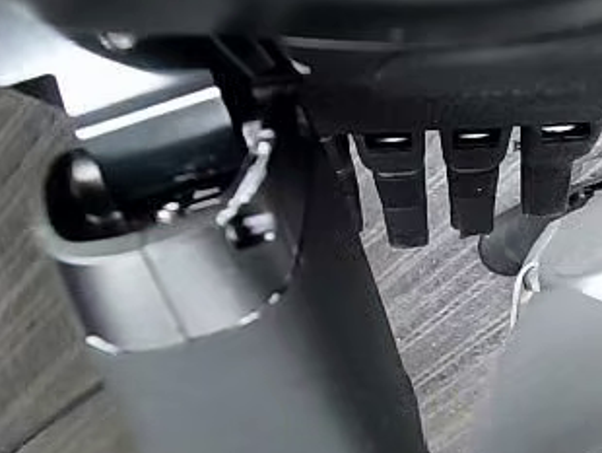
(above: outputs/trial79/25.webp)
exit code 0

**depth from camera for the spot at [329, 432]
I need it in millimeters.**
75 millimetres

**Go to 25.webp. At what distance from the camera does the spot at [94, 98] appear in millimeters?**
67 millimetres

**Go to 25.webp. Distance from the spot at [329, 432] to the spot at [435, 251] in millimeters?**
569 millimetres

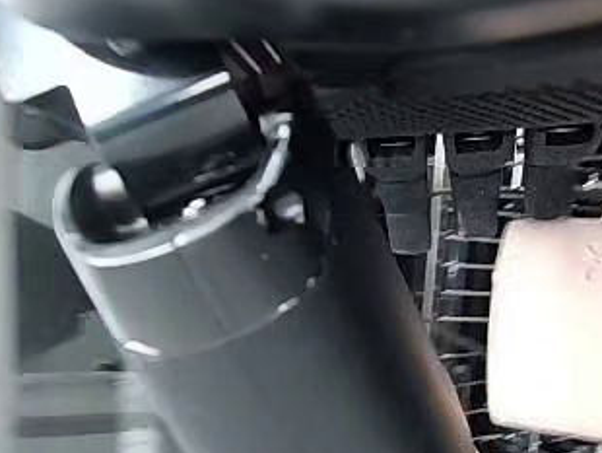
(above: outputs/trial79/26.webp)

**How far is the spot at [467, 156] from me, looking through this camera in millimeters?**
128 millimetres

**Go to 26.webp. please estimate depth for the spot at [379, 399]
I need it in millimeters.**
62 millimetres

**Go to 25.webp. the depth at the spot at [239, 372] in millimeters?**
70 millimetres

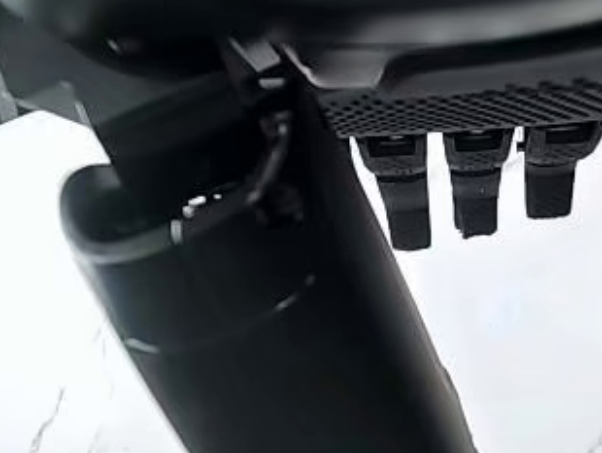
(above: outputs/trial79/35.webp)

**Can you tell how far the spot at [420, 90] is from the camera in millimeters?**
66 millimetres

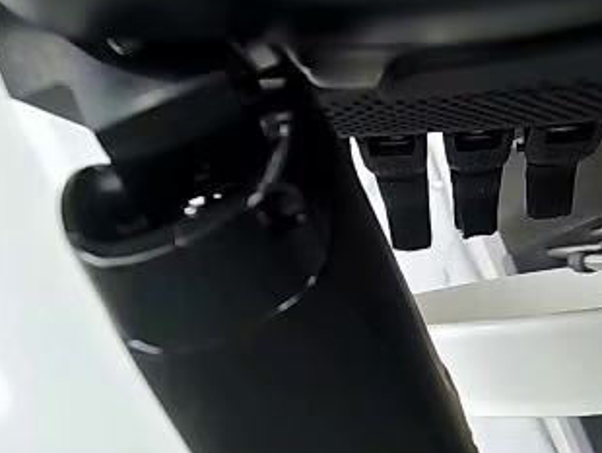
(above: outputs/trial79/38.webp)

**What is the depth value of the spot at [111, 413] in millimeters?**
544 millimetres

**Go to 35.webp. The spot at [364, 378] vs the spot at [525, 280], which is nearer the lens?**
the spot at [364, 378]

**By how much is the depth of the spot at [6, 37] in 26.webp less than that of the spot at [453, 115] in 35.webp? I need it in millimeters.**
23 millimetres

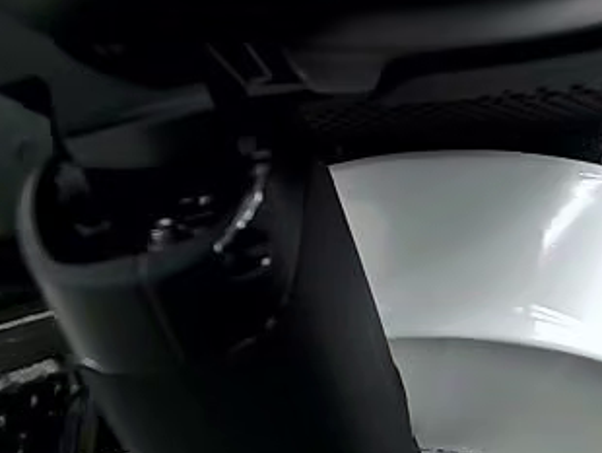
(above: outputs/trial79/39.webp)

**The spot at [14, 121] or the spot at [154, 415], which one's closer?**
the spot at [154, 415]

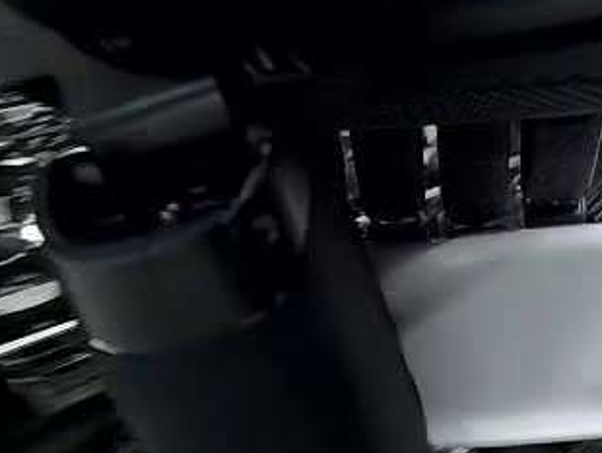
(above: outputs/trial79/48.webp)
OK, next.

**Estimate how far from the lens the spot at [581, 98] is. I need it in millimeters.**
69 millimetres

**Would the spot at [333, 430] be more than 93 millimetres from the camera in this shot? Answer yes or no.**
no

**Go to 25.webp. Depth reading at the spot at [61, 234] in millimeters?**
69 millimetres

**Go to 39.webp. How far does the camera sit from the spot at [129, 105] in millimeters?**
61 millimetres

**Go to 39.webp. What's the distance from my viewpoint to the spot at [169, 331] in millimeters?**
57 millimetres

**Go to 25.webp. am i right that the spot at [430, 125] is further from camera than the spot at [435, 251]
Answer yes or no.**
no

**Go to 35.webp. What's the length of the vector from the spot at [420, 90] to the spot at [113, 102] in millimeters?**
31 millimetres

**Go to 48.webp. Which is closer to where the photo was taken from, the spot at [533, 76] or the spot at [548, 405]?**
the spot at [533, 76]

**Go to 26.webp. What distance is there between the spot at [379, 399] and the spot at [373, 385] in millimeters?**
2 millimetres

